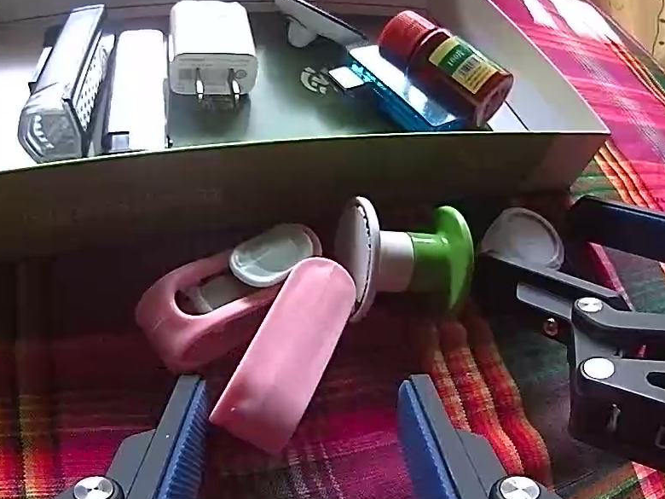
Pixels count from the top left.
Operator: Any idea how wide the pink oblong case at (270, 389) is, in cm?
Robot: 1.7 centimeters
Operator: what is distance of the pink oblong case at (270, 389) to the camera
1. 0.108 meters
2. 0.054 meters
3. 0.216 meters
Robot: 1
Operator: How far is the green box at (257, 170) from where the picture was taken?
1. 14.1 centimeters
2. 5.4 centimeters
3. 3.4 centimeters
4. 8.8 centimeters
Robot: 1
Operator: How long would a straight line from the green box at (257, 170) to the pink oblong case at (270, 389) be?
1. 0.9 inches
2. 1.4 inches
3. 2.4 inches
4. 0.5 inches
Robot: 3
